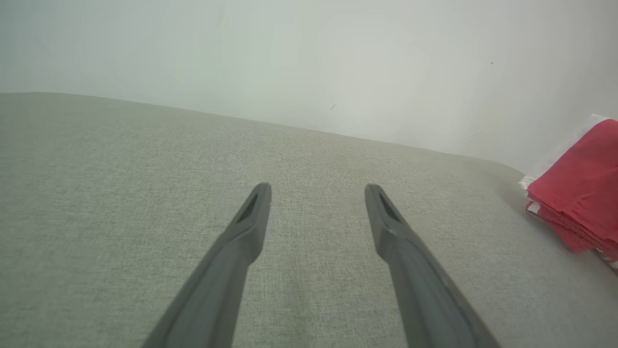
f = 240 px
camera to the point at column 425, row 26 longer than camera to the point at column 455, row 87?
no
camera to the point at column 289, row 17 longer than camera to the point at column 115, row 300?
yes
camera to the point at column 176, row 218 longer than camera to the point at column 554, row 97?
no
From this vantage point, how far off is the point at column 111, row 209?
The distance between the lens and the point at column 111, row 209 is 17 cm.
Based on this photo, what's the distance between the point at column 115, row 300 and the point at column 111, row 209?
The estimated distance from the point at column 111, row 209 to the point at column 115, row 300 is 7 cm.
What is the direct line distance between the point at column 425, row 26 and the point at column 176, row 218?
The vector from the point at column 425, row 26 to the point at column 176, row 218 has a length of 60 cm.
